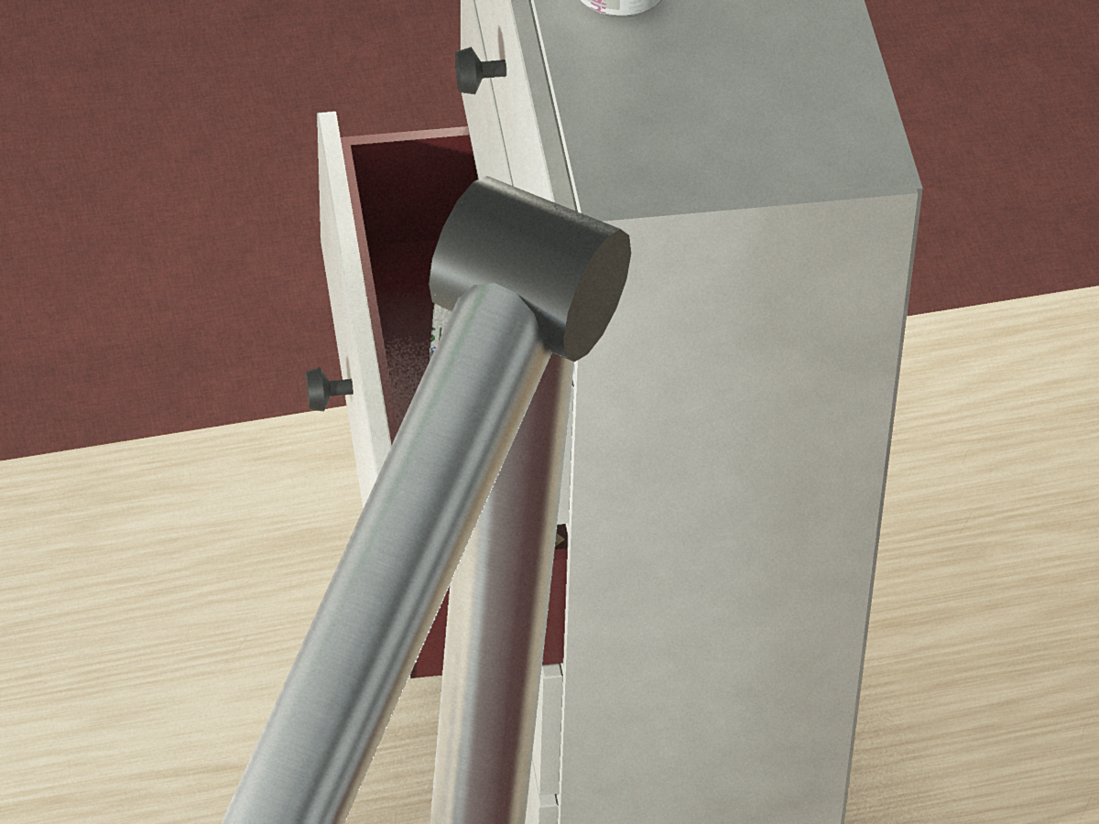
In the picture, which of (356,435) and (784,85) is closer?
(784,85)

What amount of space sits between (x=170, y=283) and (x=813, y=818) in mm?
1667

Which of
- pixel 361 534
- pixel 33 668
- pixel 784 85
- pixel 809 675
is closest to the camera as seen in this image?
pixel 361 534

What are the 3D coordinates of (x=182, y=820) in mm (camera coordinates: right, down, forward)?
(-243, 271, 2627)

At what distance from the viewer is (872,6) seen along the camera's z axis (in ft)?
14.300

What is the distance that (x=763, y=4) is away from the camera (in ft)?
7.307

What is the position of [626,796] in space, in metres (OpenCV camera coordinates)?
(0.048, 0.240, 2.471)

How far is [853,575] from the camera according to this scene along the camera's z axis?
2347 mm

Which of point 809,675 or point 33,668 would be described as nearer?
point 809,675

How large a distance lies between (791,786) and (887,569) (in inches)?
13.39

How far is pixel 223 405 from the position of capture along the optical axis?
3924 mm

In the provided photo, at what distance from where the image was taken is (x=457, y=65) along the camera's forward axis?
7.484ft

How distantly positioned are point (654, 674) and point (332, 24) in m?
2.041

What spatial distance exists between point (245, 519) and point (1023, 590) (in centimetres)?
55.2

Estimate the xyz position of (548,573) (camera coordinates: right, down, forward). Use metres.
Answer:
(-0.001, 0.085, 2.092)

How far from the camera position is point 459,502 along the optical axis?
1912mm

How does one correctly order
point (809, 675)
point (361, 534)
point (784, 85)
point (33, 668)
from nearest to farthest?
point (361, 534)
point (784, 85)
point (809, 675)
point (33, 668)

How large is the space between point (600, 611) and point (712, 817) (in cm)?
22.6

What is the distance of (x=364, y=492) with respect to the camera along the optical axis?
2438 mm

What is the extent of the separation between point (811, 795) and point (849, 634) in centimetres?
15.5

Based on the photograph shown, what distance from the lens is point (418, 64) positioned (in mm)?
4278

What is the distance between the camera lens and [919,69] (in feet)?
14.074

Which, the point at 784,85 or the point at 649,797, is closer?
the point at 784,85
